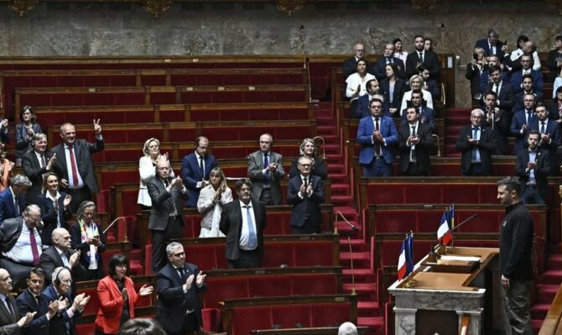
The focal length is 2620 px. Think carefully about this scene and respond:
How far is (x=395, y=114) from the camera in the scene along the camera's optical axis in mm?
20477

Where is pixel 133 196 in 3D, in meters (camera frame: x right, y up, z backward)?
(-1.00, -0.20, -17.87)

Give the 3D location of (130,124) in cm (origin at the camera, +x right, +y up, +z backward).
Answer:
(-117, 33, -2033)

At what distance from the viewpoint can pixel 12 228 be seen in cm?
1422

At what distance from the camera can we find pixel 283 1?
26.8 m

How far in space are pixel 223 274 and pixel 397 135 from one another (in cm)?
343

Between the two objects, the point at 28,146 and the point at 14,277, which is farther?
the point at 28,146

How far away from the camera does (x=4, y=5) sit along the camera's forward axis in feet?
87.3

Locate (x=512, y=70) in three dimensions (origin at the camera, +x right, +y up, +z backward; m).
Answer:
(1.89, 0.79, -21.37)

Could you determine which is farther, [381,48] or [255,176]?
[381,48]

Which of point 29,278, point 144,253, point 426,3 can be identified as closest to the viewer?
point 29,278

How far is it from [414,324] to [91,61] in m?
13.0

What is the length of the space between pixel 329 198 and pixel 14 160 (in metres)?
2.32

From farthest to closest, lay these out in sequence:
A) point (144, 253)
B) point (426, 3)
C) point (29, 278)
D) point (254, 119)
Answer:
1. point (426, 3)
2. point (254, 119)
3. point (144, 253)
4. point (29, 278)

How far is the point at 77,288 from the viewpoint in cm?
1403

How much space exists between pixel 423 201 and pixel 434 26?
9.37m

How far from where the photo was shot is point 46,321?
12.4 m

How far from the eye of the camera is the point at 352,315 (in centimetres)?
1471

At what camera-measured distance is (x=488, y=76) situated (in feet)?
69.3

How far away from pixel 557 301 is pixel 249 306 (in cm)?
371

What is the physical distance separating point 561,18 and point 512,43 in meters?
0.58

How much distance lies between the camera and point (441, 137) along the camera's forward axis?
68.0 feet

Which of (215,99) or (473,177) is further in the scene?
(215,99)
